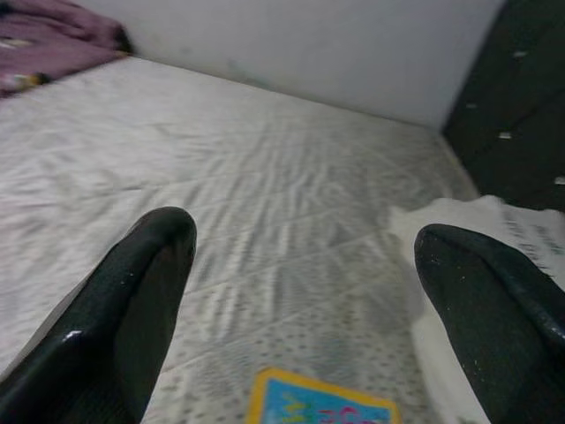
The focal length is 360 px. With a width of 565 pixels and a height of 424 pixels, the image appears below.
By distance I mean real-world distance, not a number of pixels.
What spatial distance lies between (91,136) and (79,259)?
0.43 meters

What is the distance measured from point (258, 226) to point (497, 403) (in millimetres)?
643

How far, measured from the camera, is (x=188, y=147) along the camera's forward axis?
0.90m

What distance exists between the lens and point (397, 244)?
0.68m

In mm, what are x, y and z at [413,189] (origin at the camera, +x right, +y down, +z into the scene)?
(349, -61, 968)

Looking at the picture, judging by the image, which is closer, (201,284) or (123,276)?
(123,276)

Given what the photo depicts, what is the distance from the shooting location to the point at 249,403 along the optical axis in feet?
1.41

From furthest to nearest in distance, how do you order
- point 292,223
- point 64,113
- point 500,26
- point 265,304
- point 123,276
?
1. point 500,26
2. point 64,113
3. point 292,223
4. point 265,304
5. point 123,276

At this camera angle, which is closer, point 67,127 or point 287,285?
point 287,285

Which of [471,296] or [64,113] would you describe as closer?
[471,296]

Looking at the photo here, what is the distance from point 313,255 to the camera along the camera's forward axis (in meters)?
0.67

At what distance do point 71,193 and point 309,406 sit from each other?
1.866ft

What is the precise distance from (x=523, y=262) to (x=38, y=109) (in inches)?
44.31

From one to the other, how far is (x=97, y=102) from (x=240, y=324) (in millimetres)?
827

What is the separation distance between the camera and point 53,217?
0.62m

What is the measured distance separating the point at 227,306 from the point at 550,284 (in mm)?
510

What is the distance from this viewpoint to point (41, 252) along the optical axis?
0.55 m

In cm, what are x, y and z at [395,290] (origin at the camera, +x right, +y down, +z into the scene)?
(19.9, 14.1, 64.4)

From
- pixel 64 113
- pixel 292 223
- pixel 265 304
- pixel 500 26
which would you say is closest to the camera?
pixel 265 304

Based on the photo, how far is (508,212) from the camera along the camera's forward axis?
62.6 cm

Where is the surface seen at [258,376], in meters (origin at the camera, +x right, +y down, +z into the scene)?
(-0.034, 0.211, 0.457)

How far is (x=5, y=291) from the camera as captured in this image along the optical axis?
488 mm

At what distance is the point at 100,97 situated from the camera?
1.04 m
